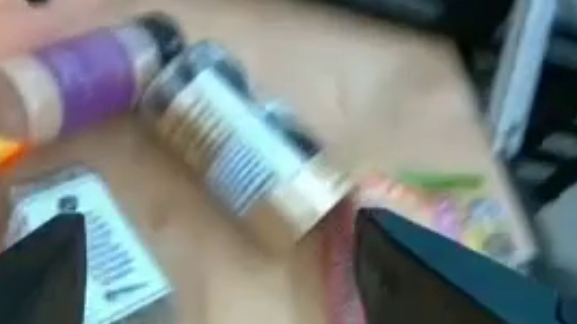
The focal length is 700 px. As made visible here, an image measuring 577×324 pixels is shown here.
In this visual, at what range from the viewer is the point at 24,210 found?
0.28 metres

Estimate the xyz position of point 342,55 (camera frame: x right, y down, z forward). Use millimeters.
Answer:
(37, -79, 530)

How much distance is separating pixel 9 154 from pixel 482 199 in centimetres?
27.4

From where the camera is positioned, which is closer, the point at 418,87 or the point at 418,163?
the point at 418,163

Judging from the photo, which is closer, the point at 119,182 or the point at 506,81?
the point at 119,182

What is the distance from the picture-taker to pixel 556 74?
650 millimetres

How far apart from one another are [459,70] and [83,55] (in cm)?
34.5

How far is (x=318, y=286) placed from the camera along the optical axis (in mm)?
389

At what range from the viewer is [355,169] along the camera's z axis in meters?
0.46

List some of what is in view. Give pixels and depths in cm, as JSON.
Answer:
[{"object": "purple-lidded jar", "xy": [83, 81], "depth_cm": 33.6}, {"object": "labelled jar", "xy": [253, 150], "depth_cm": 35.2}]

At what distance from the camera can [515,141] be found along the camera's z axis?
1.820ft

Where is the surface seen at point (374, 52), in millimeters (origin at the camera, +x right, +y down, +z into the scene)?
(63, -84, 551)

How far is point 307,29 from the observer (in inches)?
20.79

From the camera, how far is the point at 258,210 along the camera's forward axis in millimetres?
358

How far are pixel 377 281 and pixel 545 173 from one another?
2.273 ft

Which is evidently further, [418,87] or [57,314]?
[418,87]

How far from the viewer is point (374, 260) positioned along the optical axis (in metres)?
0.10

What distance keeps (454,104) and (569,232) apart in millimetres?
1643
